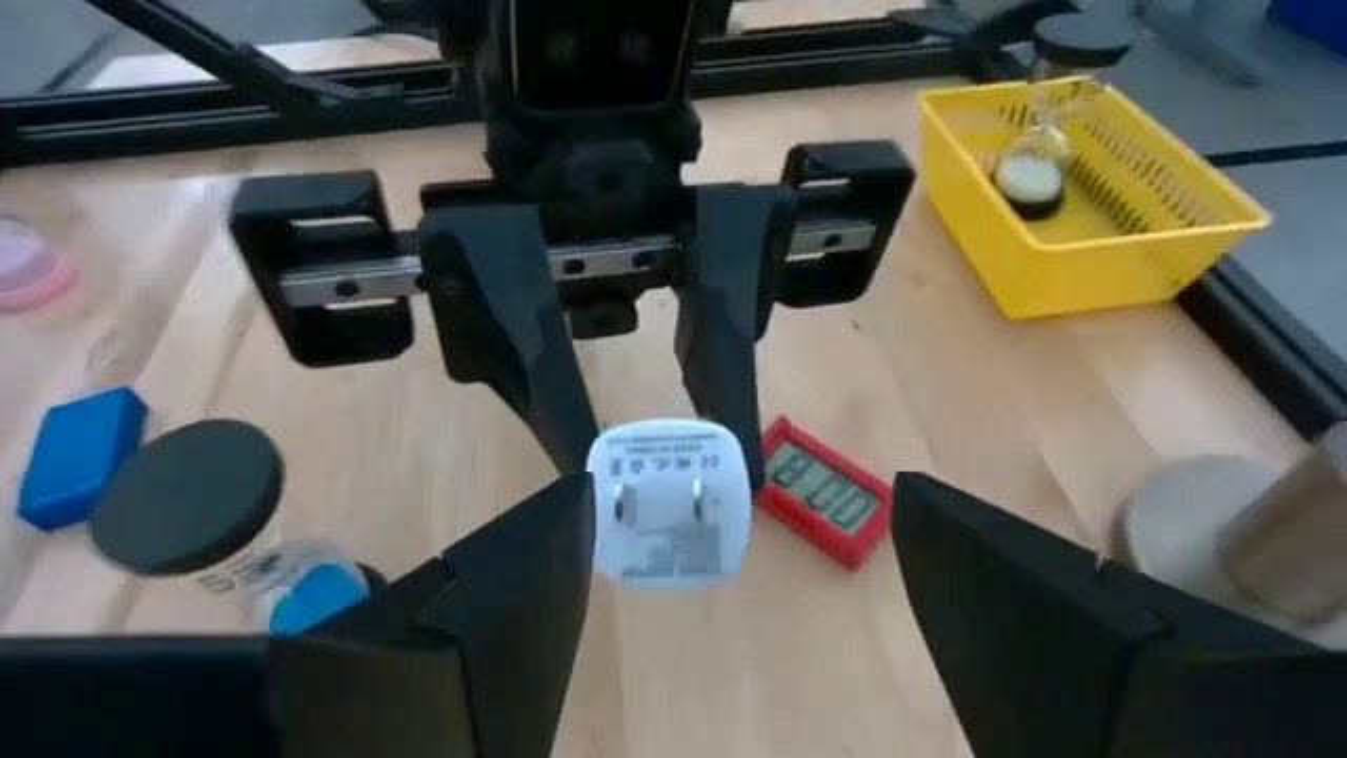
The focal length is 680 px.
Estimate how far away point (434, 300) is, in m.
0.172
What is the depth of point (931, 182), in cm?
40.3
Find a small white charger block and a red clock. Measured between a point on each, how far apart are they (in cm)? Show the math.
Small white charger block: pixel (666, 466), depth ≈ 12.2 cm
Red clock: pixel (830, 502), depth ≈ 26.8 cm
Gap across the image ≈ 7.0 cm
Depth gap = 26.8 - 12.2 = 14.6 cm
Straight-line distance = sqrt(gap across the image^2 + depth gap^2) = sqrt(7.0^2 + 14.6^2) = 16.2 cm
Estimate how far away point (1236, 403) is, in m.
0.308
